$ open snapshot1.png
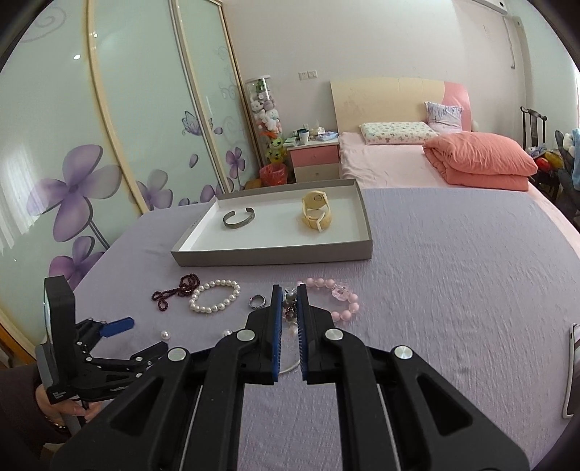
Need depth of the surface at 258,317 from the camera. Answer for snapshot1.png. 0.3 ft
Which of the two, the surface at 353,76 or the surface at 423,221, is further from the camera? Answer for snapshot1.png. The surface at 353,76
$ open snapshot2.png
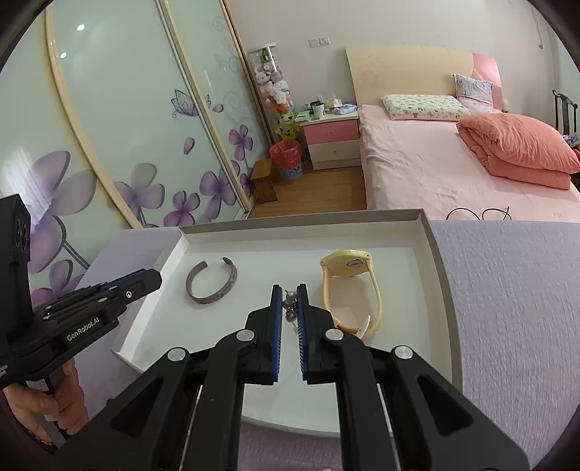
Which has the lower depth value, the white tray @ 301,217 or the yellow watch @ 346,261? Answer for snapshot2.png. The yellow watch
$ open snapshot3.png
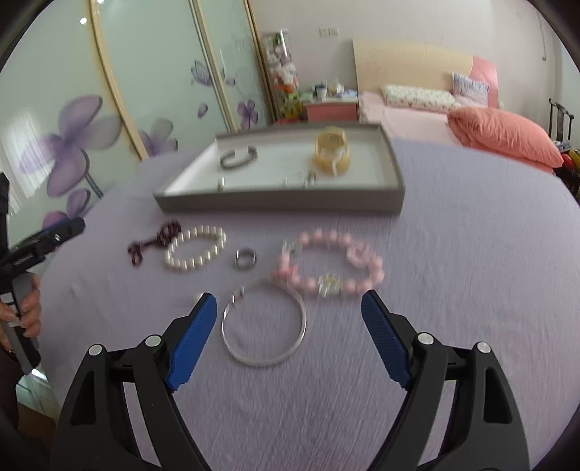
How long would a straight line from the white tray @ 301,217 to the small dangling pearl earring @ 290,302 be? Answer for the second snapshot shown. 0.5 ft
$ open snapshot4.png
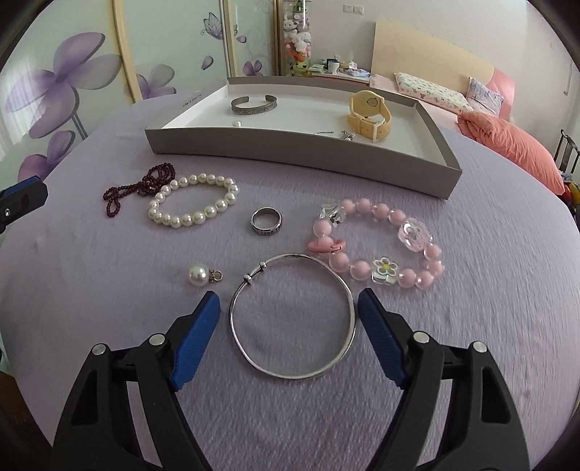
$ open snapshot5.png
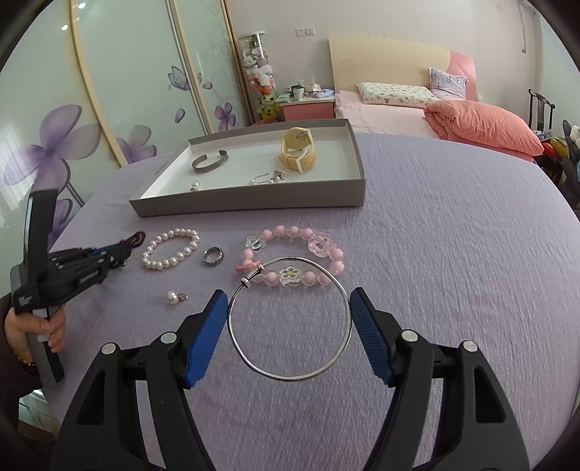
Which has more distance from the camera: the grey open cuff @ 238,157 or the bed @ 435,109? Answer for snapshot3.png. The bed
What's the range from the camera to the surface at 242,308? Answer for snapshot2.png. 0.7 ft
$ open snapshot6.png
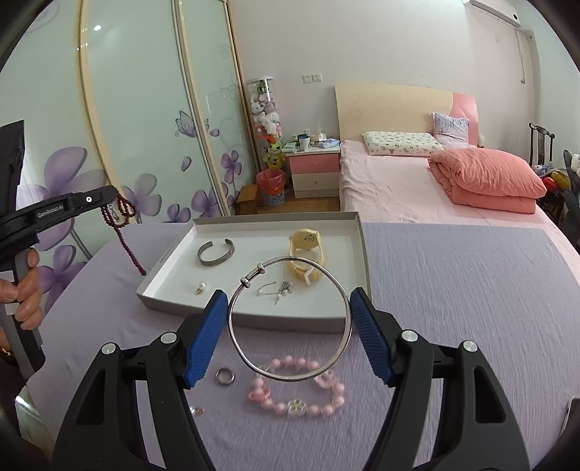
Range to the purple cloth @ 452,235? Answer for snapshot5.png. 0.6 ft
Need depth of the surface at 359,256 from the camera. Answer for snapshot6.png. 1.0 ft
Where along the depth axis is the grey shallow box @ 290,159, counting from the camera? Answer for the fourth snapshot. 0.6 ft
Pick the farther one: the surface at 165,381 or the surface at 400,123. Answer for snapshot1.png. The surface at 400,123
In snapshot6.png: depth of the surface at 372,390 0.6 ft
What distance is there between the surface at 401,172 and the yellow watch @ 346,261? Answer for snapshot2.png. 2.7 ft
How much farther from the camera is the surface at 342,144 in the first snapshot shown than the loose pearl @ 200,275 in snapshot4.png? 5.4 ft
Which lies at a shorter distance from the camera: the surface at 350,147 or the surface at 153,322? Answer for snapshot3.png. The surface at 153,322
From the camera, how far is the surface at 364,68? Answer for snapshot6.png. 5.1 ft
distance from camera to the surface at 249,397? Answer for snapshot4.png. 0.3 ft
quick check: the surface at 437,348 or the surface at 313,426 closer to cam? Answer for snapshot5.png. The surface at 437,348
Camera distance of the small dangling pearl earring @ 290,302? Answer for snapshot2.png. 0.4 ft
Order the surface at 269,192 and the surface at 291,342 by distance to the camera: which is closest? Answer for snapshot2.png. The surface at 291,342
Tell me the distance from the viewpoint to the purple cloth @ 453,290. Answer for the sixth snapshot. 0.8 ft
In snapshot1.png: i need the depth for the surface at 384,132 5.2 ft
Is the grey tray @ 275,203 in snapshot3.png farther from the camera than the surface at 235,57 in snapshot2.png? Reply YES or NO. NO
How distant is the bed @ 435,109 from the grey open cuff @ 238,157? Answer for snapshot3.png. 5.5 ft
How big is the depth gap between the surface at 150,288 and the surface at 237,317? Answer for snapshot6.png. 0.2 ft
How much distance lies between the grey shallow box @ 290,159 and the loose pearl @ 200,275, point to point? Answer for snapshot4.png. 0.4 ft
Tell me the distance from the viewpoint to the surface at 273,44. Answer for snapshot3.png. 4.7 ft
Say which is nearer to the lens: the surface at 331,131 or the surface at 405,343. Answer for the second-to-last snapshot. The surface at 405,343
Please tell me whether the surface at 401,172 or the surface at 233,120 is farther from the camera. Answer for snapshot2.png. The surface at 233,120
